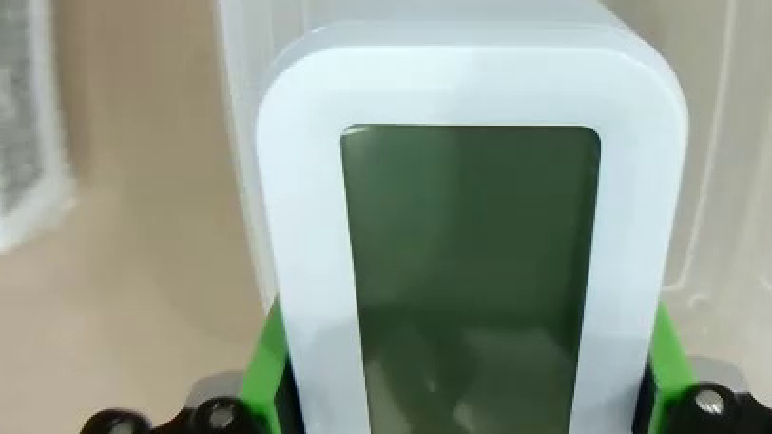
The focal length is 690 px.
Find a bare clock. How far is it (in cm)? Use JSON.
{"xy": [474, 216], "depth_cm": 10.0}
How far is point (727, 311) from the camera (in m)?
0.32
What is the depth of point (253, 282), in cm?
33.0
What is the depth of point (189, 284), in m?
0.33
